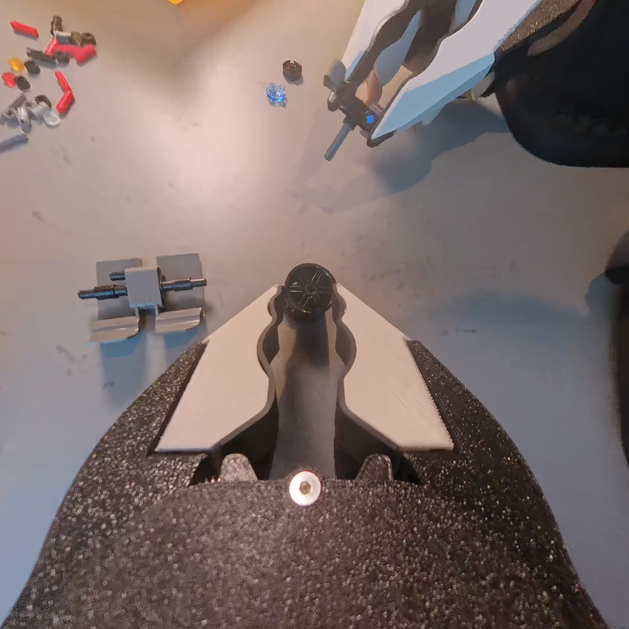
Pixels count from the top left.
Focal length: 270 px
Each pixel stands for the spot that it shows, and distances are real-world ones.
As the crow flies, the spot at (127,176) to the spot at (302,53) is 18.3 centimeters.
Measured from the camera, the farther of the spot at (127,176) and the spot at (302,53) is the spot at (302,53).
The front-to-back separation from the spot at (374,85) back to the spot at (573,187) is 5.9 centimeters.
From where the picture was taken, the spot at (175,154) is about 18.8 centimeters away.
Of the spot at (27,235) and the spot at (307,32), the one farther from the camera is the spot at (307,32).
